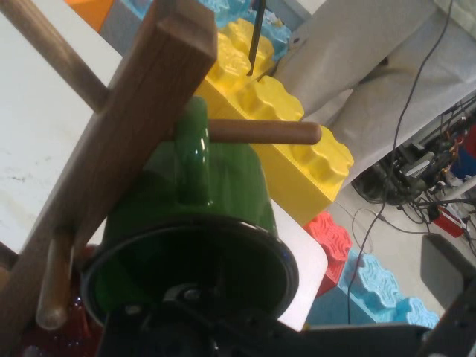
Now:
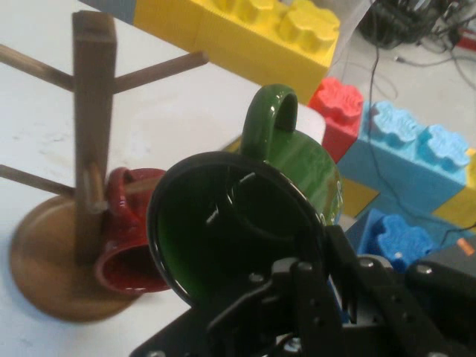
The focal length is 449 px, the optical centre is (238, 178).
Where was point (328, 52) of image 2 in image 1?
[335, 186]
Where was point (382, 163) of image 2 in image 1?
[354, 321]
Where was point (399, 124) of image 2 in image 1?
[381, 285]
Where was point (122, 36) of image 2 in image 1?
hidden
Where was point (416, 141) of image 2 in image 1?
[393, 310]
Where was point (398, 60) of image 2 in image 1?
[378, 216]
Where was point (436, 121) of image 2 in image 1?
[403, 290]
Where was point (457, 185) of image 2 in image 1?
out of view
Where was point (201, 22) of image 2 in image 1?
[218, 112]
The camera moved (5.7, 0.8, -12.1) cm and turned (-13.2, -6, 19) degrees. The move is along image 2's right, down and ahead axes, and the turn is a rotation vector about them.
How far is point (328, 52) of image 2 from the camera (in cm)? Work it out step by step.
In image 1: (335, 186)
Lens distortion: small
Without the rotation = (335, 186) rotated by (13.2, 6, -19) degrees = (368, 39)
Disparity in x = 368 - 328 = 40 px
Pixels from centre = 368 - 238 = 130 px
Depth = (focal length * move right - pixels from centre * move ahead) / disparity = (449 * 5.7 - 130 * (-12.1)) / 40 = (2559.3 - (-1573)) / 40 = 4132.3 / 40 = 103.3 cm
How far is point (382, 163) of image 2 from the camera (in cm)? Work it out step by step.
In image 1: (354, 321)
Lens distortion: small
Without the rotation = (354, 321) rotated by (13.2, 6, -19) degrees = (424, 165)
Disparity in x = 424 - 382 = 42 px
Pixels from centre = 424 - 238 = 186 px
Depth = (focal length * move right - pixels from centre * move ahead) / disparity = (449 * 5.7 - 186 * (-12.1)) / 42 = (2559.3 - (-2250.6)) / 42 = 4809.9 / 42 = 114.5 cm
